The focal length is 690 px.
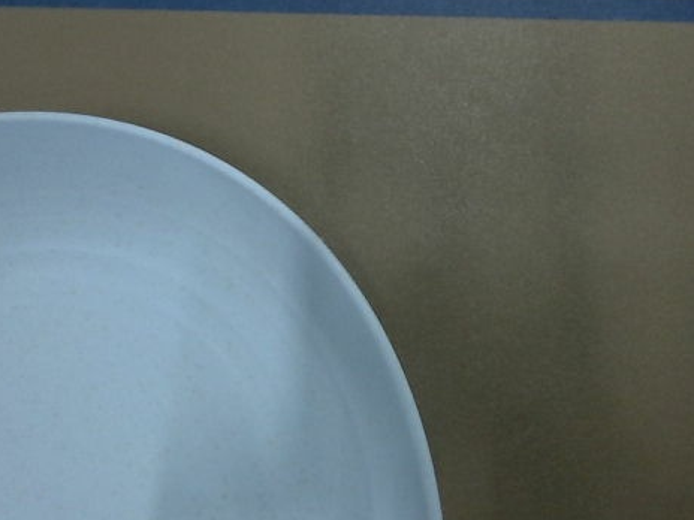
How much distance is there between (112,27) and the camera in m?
0.227

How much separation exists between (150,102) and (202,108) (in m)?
0.017

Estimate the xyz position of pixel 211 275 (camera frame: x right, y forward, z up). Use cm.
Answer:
(-3.7, 19.0, -0.4)

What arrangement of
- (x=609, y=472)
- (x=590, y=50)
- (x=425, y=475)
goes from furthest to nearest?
(x=590, y=50), (x=609, y=472), (x=425, y=475)

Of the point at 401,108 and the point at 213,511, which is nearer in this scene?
the point at 213,511

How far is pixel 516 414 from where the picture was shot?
182 mm

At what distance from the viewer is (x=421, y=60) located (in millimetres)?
212

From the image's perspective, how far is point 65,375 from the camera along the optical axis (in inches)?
7.63

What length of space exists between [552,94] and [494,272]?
0.059 m

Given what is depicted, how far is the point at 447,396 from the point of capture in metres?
0.185

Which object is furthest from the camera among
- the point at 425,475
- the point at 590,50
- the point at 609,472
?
the point at 590,50

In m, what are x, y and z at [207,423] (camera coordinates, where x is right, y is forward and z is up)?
(-0.037, 0.186, -0.043)

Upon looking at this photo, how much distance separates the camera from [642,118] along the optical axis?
19.9 cm

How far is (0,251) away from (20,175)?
0.075 feet

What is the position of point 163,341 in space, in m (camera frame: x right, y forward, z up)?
(-0.050, 0.193, -0.022)

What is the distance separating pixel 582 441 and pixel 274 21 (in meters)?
0.156

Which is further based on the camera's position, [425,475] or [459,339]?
[459,339]

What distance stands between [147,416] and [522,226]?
11.5 cm

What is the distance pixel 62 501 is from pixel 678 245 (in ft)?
0.585

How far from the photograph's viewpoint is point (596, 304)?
18.7cm

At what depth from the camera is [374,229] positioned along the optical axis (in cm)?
19.9

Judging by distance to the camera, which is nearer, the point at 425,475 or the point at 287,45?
the point at 425,475

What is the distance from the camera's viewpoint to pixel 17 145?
194mm
